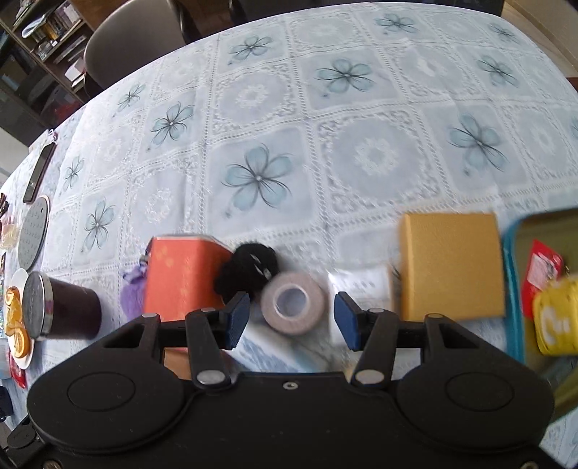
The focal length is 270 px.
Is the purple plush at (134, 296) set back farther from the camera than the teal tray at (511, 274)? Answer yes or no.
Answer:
Yes
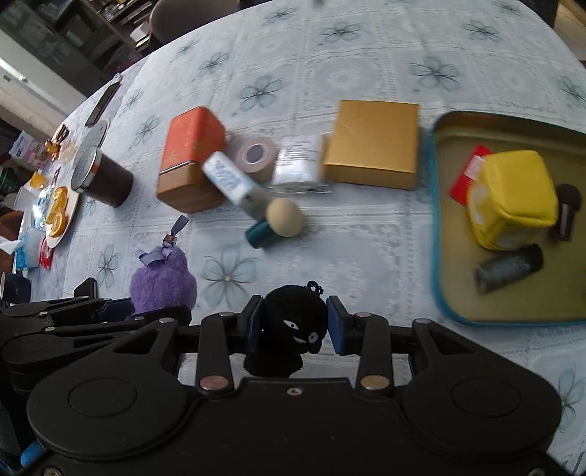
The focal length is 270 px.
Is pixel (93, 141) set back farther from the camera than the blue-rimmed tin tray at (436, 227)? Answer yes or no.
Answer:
Yes
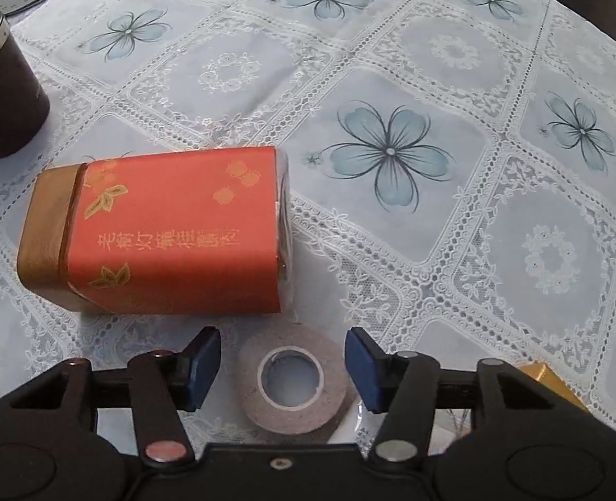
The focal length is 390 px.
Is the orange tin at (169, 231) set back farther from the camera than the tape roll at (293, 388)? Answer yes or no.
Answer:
No
